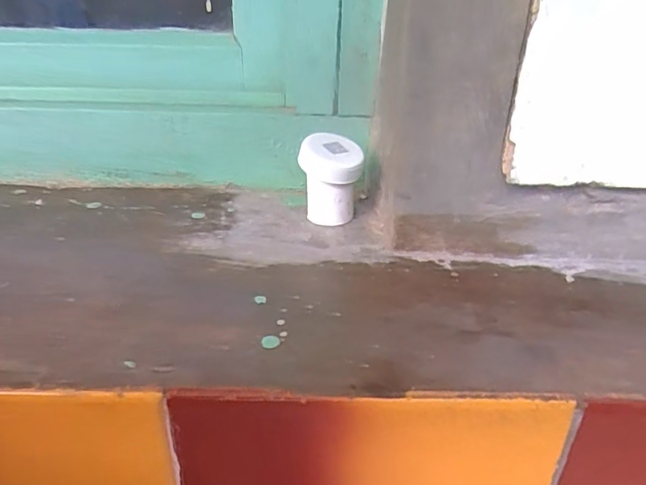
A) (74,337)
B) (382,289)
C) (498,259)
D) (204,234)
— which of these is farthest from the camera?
(204,234)

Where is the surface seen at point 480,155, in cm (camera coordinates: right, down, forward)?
(8.0, -4.4, 24.9)

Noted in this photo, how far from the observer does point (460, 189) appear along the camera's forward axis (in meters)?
0.256

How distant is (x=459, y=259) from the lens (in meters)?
0.268

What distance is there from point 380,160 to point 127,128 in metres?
0.176

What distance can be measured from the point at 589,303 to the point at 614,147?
7.6 centimetres

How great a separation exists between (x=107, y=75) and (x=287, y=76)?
5.76 inches

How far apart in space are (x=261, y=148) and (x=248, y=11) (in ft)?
0.332

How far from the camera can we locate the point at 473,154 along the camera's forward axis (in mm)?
248

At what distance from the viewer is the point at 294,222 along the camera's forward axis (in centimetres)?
31.3

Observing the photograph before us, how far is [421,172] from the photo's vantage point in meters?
0.253

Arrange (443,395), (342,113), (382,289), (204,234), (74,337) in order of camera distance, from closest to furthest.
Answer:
(443,395), (74,337), (382,289), (204,234), (342,113)

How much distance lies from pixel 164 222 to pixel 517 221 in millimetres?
208

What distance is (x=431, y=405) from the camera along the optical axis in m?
0.177

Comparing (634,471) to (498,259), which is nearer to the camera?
(634,471)

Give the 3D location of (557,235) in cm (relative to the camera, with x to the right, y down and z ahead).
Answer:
(12.6, -0.4, 26.3)

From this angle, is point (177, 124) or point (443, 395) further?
point (177, 124)

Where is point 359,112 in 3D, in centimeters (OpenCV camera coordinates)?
(2.5, -8.9, 33.1)

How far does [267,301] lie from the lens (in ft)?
0.764

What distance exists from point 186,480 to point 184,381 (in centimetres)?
4.5

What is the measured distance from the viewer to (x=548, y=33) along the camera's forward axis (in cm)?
21.6

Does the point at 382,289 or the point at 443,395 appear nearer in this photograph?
the point at 443,395

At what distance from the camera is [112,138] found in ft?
1.122
